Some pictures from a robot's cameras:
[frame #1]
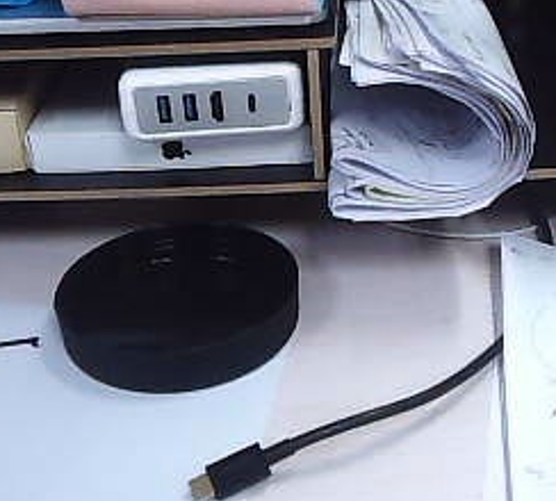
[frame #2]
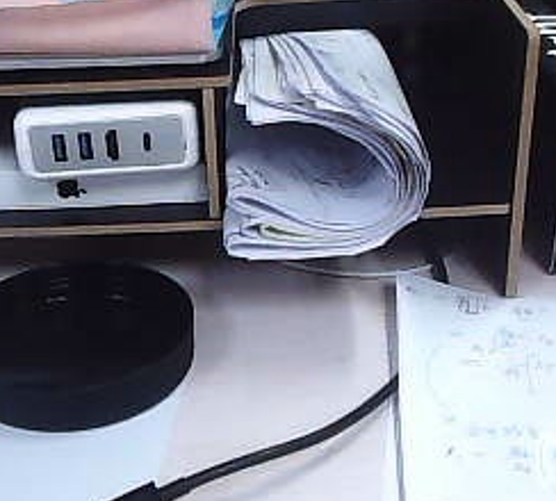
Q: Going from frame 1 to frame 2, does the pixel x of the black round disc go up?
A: No.
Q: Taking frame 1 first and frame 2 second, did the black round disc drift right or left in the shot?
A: Left.
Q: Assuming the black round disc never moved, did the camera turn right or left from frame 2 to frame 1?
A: Left.
